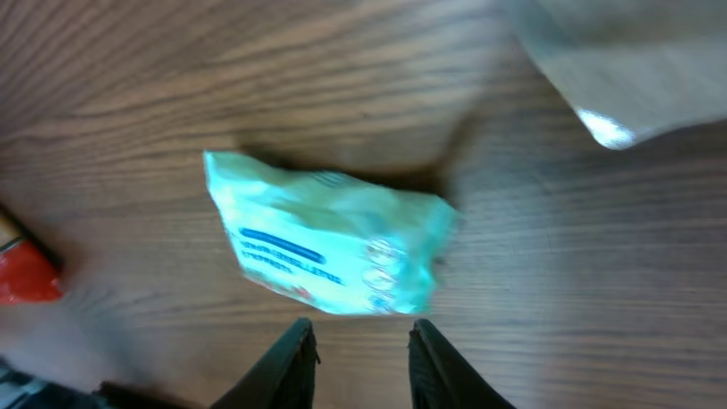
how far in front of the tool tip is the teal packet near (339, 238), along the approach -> 60 millimetres forward.
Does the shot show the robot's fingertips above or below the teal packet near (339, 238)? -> Below.
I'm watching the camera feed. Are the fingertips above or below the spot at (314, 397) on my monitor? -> Above.
